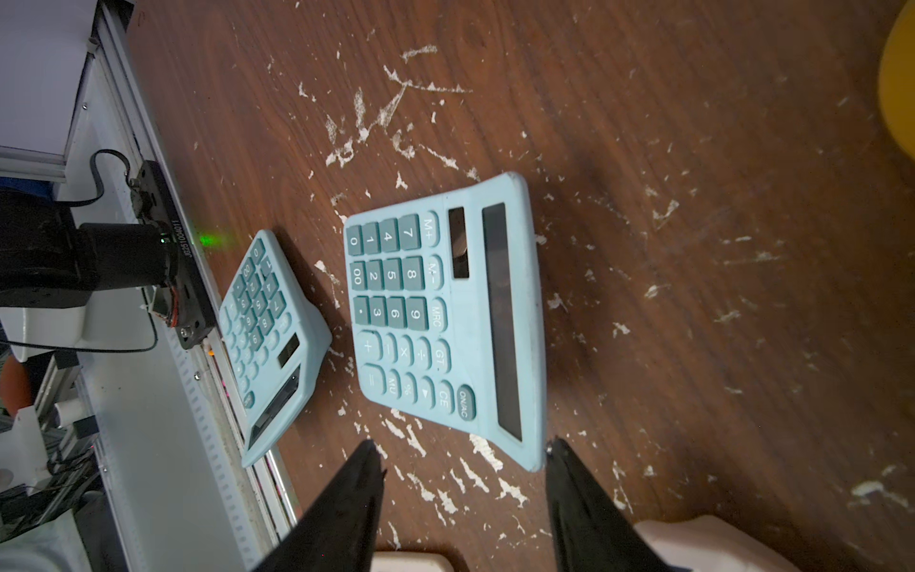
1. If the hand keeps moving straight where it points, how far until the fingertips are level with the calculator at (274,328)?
about 15 centimeters
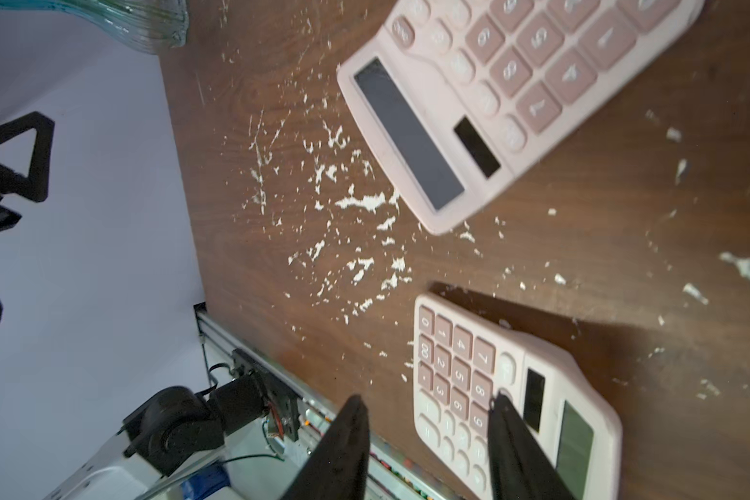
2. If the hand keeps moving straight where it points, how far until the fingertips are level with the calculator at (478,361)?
about 8 centimeters
